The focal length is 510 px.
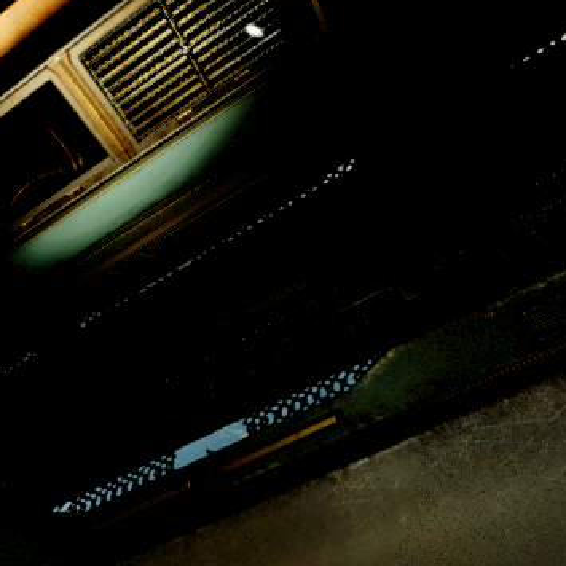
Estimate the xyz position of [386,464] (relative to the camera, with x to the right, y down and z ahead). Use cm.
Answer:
(41, 74, 203)

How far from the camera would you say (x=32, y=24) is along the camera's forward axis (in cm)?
351

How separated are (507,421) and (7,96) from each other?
12.2 feet

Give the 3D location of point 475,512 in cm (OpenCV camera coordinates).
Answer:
(67, 81, 179)

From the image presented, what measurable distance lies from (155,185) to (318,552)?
8.91 ft

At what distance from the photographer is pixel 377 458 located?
6.79ft

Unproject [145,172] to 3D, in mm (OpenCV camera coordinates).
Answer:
(-1054, -806, 3921)

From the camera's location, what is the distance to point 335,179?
3294 mm

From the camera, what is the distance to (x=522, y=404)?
6.58 ft

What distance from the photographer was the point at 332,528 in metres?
1.93

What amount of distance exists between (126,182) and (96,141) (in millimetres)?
462

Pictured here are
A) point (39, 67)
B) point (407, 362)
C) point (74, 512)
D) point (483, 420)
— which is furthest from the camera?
point (39, 67)

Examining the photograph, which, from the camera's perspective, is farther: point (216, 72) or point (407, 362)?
point (216, 72)

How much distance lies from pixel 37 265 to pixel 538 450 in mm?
3430

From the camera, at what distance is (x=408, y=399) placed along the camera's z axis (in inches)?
84.8

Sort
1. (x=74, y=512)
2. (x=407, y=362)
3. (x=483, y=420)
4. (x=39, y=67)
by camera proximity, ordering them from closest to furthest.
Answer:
(x=483, y=420) → (x=407, y=362) → (x=74, y=512) → (x=39, y=67)

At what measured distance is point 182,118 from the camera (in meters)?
4.05

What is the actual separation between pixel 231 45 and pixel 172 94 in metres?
0.55

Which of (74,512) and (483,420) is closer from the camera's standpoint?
(483,420)

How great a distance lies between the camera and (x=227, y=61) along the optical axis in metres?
4.06

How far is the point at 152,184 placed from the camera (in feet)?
12.3

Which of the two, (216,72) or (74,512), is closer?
(74,512)

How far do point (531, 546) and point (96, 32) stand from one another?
3773 millimetres
